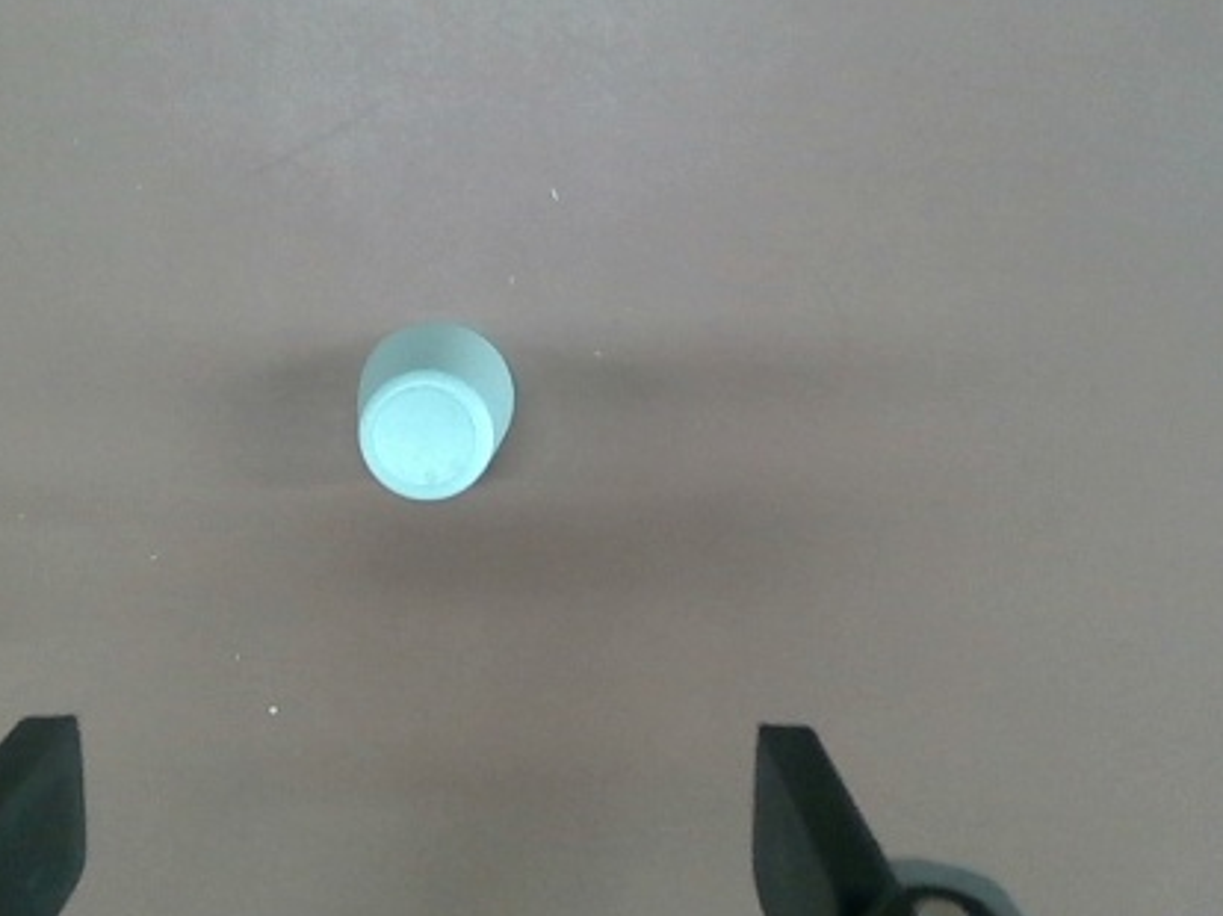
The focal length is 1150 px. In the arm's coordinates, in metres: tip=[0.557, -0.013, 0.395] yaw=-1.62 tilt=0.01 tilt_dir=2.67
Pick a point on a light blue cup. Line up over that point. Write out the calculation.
Light blue cup: pixel (435, 382)
Going straight down, the gripper lands at: (475, 383)
Error right in the picture ≈ -0.016 m
Error up in the picture ≈ 0.003 m
Picture right, in the arm's axes = (cos(yaw), sin(yaw)) = (cos(-1.62), sin(-1.62)) = (-0.049, -0.999)
Picture up, in the arm's axes = (-sin(yaw), cos(yaw)) = (0.999, -0.049)
Move = error right · picture right + error up · picture up = -0.016 · (-0.049, -0.999) + 0.003 · (0.999, -0.049) = (0.004, 0.016) m
Goal = tip + move = (0.557, -0.013) + (0.004, 0.016) = (0.561, 0.003) m
Length of the move = √(0.004² + 0.016²) = 0.016 m
Lined up to begin with (within 0.02 m)? 0.016 < 0.02, so yes
